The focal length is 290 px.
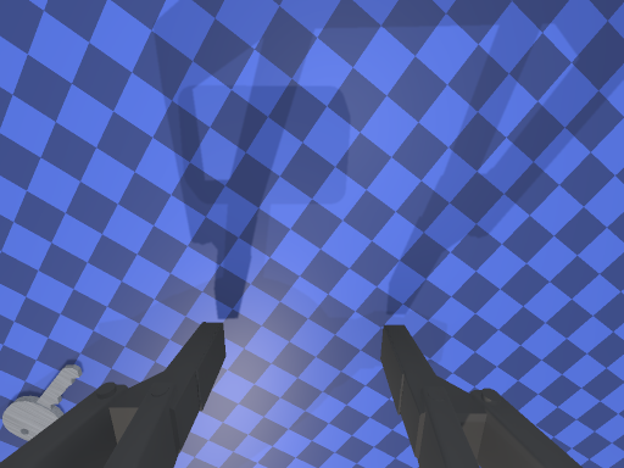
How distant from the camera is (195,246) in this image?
4.68 inches

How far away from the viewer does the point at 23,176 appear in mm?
109

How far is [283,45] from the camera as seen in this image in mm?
97

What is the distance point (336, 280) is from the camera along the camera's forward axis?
0.12m

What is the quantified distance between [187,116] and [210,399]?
13.0 cm

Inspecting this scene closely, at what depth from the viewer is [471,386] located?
5.68 inches

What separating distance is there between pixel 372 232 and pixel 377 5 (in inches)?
3.02

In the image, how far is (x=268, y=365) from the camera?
0.14 meters

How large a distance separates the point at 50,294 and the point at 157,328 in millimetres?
46

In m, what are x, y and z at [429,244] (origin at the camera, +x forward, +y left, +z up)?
(0.120, -0.048, -0.004)

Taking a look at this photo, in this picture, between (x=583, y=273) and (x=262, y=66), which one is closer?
(x=262, y=66)

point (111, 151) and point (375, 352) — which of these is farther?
point (375, 352)

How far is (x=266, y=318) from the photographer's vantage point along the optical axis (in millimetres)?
130

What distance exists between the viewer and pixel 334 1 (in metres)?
0.09

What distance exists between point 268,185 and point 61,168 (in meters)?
0.08

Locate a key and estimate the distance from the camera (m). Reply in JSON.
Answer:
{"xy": [40, 408], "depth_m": 0.140}

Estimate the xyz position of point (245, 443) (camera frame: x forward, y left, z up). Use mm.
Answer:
(154, 35, -110)
